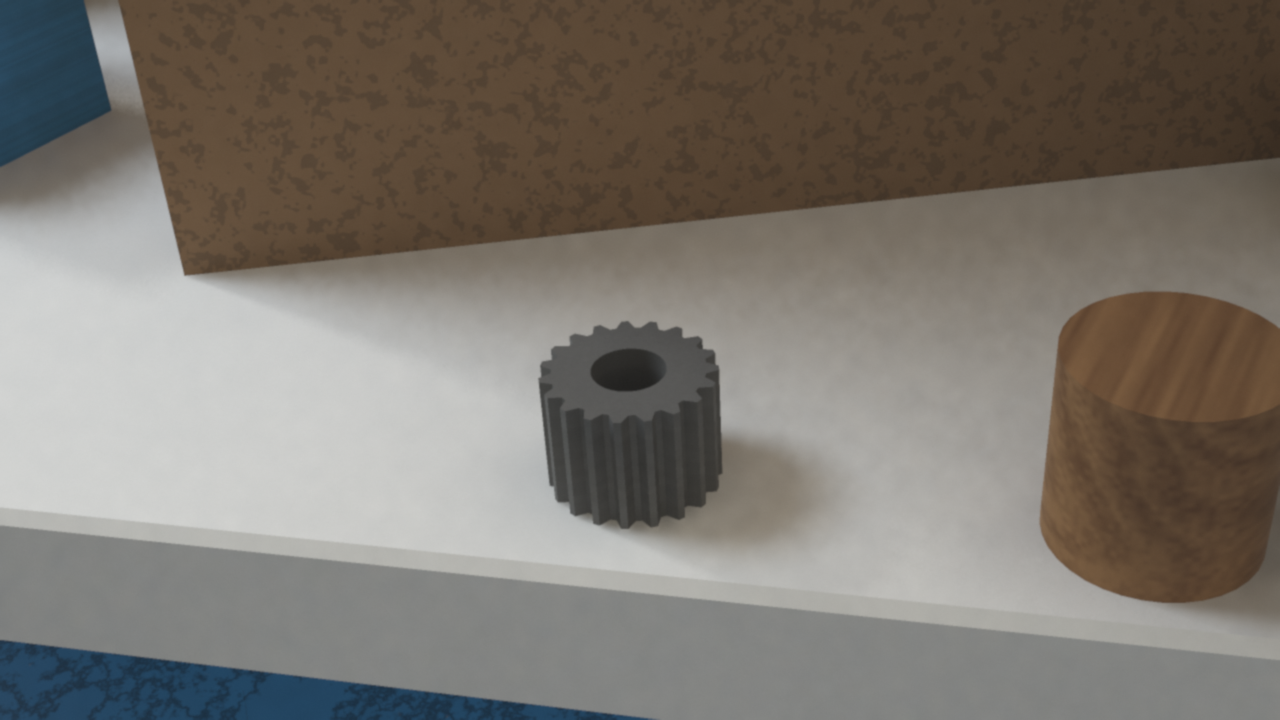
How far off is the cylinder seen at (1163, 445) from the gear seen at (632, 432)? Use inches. Around 2.9 inches.
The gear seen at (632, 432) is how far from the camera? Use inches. Depth: 9.6 inches.
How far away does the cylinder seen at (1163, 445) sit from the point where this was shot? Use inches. Approximately 8.5 inches.
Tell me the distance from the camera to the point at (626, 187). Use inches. It's 12.7 inches away.
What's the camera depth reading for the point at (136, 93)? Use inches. It's roughly 15.6 inches from the lens.
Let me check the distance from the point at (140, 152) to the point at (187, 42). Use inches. It comes to 3.1 inches.
